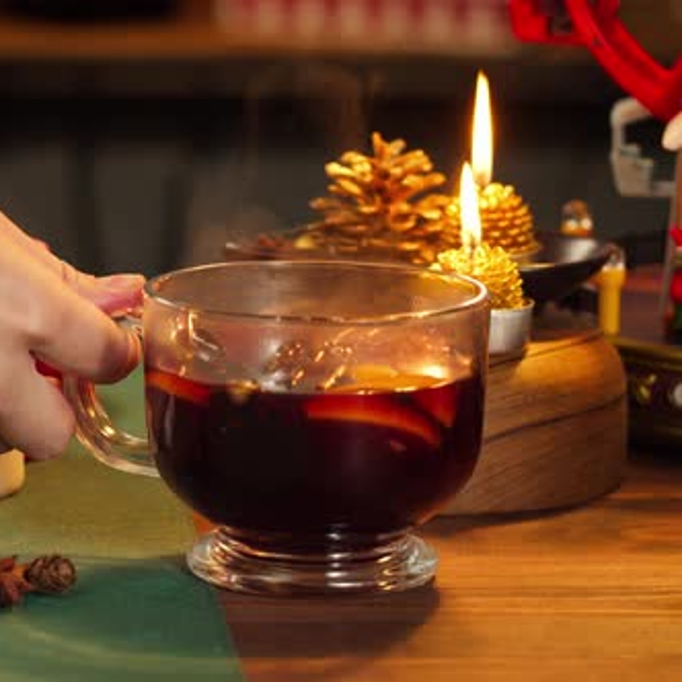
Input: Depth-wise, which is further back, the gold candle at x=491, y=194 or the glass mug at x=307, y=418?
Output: the gold candle
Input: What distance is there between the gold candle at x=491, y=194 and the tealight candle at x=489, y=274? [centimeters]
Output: around 7.5 centimeters
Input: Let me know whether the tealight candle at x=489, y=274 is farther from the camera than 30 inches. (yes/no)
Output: yes
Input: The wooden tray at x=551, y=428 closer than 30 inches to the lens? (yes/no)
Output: no
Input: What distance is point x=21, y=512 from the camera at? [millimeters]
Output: around 1100 millimeters
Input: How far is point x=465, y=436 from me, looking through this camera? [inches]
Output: around 39.5 inches
